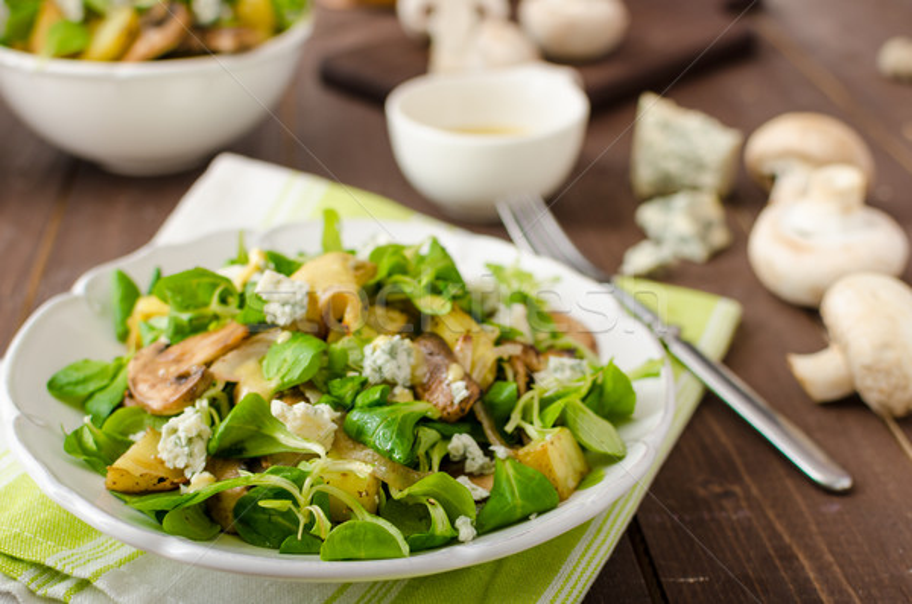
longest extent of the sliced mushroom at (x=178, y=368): 42 millimetres
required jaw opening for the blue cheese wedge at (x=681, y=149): 41 millimetres
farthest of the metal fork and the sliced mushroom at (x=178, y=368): the metal fork
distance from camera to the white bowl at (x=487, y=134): 690 millimetres
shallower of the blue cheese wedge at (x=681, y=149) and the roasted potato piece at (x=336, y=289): the roasted potato piece
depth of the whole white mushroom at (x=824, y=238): 596 millimetres
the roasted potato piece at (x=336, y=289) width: 26 millimetres
